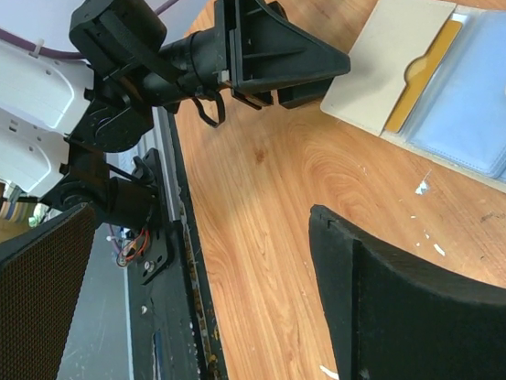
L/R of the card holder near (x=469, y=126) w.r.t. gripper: right
